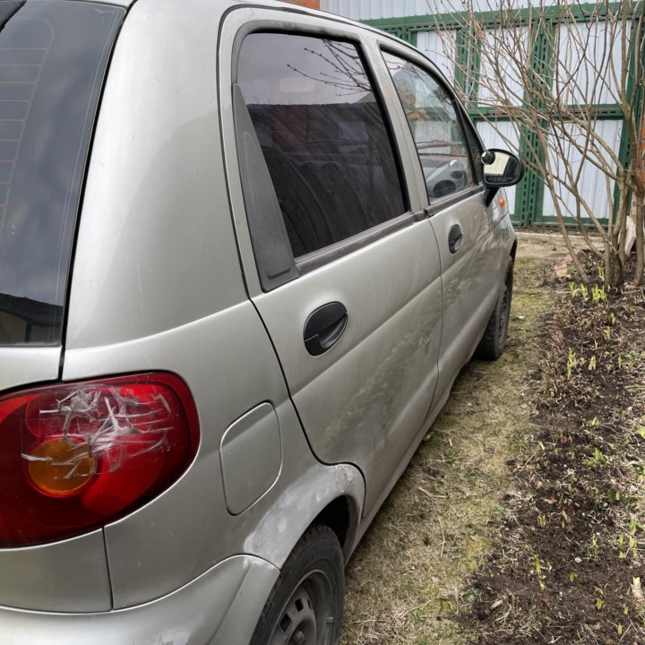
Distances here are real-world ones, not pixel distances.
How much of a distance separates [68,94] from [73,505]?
2.45 ft

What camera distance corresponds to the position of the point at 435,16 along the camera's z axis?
24.7ft

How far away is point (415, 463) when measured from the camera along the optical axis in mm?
3180

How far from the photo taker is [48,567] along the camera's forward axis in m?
1.07

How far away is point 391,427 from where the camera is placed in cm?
214

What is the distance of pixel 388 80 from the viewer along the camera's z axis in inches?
96.0

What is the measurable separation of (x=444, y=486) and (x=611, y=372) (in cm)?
172

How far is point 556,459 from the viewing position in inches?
124

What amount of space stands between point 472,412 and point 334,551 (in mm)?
2122

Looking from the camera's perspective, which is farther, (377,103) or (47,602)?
(377,103)

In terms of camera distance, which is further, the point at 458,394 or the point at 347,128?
the point at 458,394

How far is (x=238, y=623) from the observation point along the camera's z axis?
1.27 m

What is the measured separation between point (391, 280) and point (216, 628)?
1.19 meters

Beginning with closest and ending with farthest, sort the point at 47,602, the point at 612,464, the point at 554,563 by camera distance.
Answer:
the point at 47,602 < the point at 554,563 < the point at 612,464

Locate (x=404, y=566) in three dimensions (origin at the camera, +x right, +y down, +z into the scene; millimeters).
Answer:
(324, 964, 2494)

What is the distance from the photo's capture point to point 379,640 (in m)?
2.16

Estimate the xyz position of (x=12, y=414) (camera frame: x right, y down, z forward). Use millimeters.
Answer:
(-511, 151, 1042)

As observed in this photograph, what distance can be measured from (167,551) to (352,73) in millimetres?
1723

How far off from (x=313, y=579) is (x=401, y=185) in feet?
4.73

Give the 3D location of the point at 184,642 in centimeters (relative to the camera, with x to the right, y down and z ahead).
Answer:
(-25, 58, 115)

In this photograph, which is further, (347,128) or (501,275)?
(501,275)

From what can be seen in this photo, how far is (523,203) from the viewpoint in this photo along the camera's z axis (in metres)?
7.86

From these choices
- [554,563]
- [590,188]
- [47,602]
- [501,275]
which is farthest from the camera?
[590,188]
